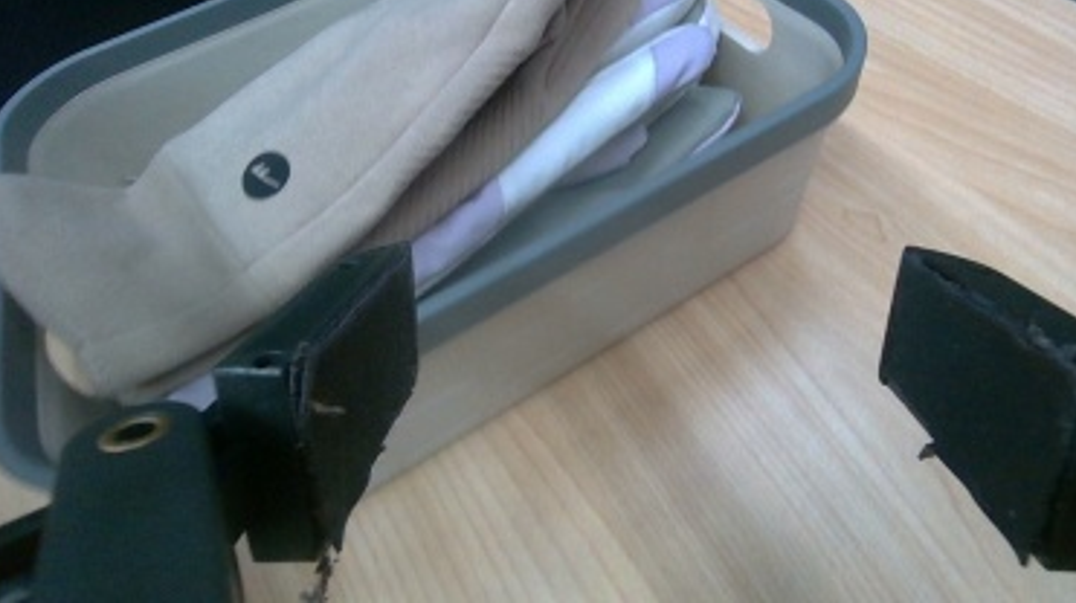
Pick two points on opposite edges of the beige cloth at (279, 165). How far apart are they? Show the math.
True size ≈ 15.2 cm
Edges: (21, 303), (546, 24)
Size in the image = sqrt((546 - 21)^2 + (303 - 24)^2) = 595 px
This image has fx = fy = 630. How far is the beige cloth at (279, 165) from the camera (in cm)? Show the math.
Depth = focal length * true size / size in the image = 630 * 15.2 / 595 = 16.1 cm
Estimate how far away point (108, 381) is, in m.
0.15
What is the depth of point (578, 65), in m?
0.21
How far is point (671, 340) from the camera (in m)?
0.24
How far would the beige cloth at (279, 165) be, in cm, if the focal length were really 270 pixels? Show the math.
Depth = focal length * true size / size in the image = 270 * 15.2 / 595 = 6.9 cm
